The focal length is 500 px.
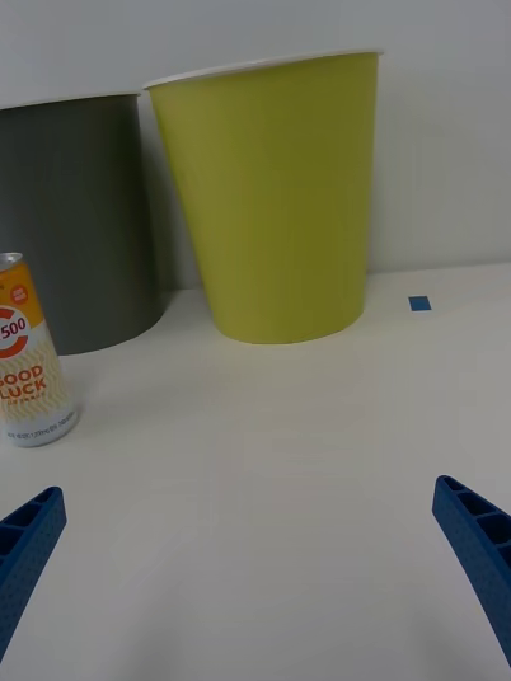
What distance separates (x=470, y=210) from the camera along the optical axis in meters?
0.57

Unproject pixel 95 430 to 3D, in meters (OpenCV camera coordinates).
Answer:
(-0.121, 0.068, 0.374)

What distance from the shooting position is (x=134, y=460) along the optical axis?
33.4cm

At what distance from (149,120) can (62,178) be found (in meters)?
0.16

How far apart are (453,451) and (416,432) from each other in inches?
1.08

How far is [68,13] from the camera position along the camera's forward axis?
50.8 centimetres

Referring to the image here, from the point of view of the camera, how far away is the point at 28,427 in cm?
35.3

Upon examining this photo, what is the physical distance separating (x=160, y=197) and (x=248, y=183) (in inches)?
8.85

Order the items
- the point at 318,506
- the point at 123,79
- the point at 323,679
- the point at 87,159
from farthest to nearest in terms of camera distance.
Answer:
the point at 123,79 → the point at 87,159 → the point at 318,506 → the point at 323,679

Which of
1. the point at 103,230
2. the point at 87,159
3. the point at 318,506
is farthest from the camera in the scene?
the point at 103,230

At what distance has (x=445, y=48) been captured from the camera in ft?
1.63

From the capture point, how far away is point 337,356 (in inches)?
16.93

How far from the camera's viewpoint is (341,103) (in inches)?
14.85

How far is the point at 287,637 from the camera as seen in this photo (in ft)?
0.69

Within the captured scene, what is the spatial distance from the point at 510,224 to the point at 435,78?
18.2 cm

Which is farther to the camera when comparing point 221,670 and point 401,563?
point 401,563

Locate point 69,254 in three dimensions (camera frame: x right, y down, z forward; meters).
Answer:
(-0.171, -0.079, 0.457)

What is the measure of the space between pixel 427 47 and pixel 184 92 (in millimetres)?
277

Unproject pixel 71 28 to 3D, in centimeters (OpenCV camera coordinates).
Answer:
(-18.9, -32.2, 51.4)

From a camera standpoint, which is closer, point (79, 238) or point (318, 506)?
point (318, 506)

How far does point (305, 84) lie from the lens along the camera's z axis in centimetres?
35.8

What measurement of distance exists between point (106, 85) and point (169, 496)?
1.484 ft

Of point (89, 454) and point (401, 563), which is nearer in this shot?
point (401, 563)
